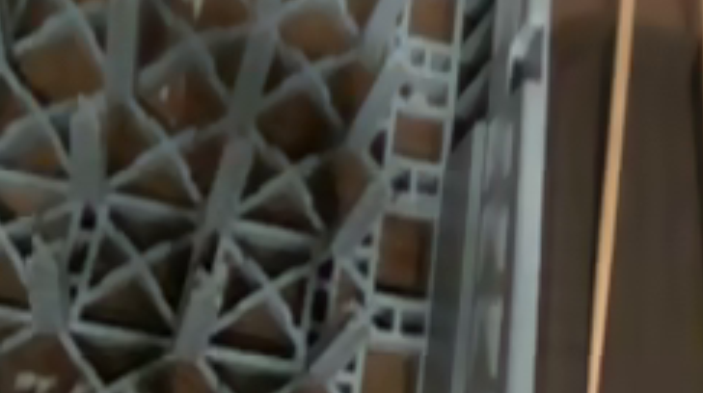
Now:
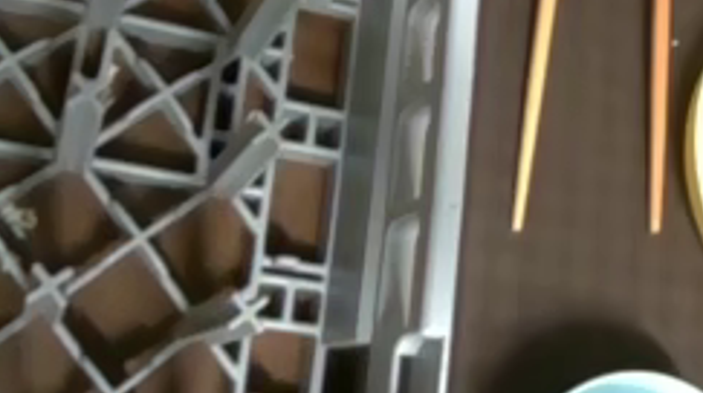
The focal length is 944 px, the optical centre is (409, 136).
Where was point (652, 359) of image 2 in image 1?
out of view
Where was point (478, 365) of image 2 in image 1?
out of view
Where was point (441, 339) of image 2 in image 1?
out of view
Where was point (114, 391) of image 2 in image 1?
out of view
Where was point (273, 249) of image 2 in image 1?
out of view
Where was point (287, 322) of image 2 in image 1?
out of view
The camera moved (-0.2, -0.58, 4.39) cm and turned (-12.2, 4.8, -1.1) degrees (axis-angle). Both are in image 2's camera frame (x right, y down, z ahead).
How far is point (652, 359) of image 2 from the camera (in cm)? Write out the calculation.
In image 1: out of view, so can't triangulate
Depth by eye ≈ 40.8 cm
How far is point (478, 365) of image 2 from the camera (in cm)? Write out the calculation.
In image 1: out of view, so can't triangulate
Depth by eye ≈ 37.7 cm
